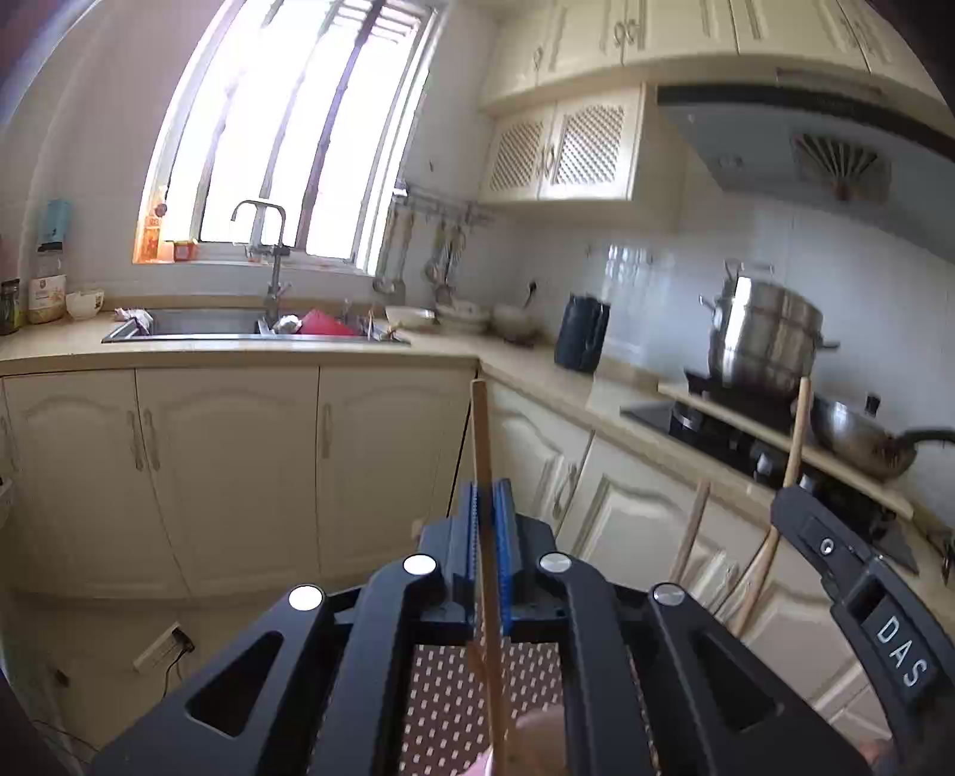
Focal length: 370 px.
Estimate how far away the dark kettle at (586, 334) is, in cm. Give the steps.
Actual size ≈ 13.6 cm
Edges: (560, 327), (603, 339)
Apparent size = √((603 - 560)² + (339 - 327)²) = 45 px
Distance from the camera = focal length · actual size / apparent size = 370 · 13.6 / 45 = 111.8 cm
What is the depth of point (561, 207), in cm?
116.9
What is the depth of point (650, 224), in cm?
104.0
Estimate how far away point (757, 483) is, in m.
0.508
